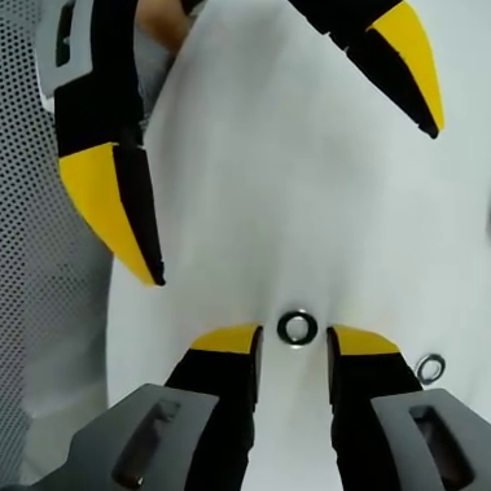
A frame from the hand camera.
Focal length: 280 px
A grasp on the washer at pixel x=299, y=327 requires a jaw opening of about 1.8 cm.
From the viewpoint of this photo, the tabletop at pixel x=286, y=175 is 13.2 cm away.
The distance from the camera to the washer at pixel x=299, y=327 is 11.8 cm.
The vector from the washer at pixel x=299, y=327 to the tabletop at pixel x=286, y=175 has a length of 7.2 cm.
